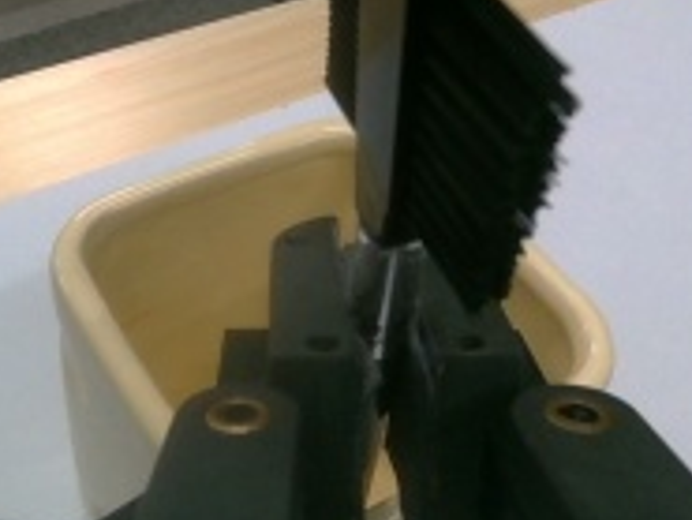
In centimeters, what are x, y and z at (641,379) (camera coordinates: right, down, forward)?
(9.9, 4.0, 28.4)

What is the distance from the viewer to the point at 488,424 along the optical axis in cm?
7.9

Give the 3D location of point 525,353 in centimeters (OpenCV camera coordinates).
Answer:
(1.8, 0.9, 8.2)

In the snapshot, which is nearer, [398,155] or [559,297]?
[398,155]

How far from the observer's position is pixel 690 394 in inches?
11.12

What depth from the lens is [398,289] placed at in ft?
0.283

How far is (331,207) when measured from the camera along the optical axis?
0.615 feet

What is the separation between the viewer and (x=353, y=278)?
0.292 feet

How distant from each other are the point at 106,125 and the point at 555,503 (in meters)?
0.329

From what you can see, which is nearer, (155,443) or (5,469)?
(155,443)

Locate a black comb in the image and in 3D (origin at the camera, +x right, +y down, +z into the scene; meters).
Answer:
(446,106), at (0.009, -0.013, 0.071)

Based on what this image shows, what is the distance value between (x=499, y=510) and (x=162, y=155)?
0.878 ft

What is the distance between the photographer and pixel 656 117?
1.298 feet

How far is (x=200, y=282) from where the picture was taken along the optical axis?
17.6 cm

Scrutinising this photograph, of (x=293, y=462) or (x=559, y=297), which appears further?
(x=559, y=297)

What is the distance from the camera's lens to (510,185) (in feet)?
0.214

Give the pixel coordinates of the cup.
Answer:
[129,293]

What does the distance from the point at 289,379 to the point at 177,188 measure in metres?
0.086

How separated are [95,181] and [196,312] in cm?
14.4
